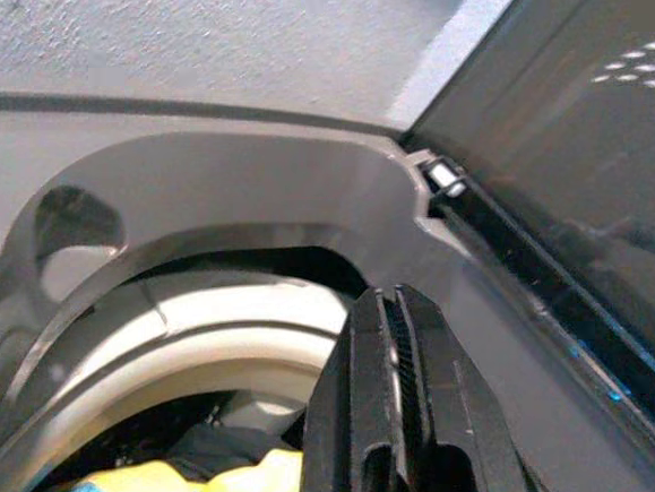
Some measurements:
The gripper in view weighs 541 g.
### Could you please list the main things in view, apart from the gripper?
A top-loading washing machine with its lid open, and some yellow and dark fabric inside its drum.

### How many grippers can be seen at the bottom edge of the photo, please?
One gripper.

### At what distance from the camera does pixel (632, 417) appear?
248 millimeters

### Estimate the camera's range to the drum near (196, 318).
324 millimeters

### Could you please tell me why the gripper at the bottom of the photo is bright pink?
It isn't pink; it is black.

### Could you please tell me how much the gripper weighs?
541 g.

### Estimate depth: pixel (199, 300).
327 millimeters

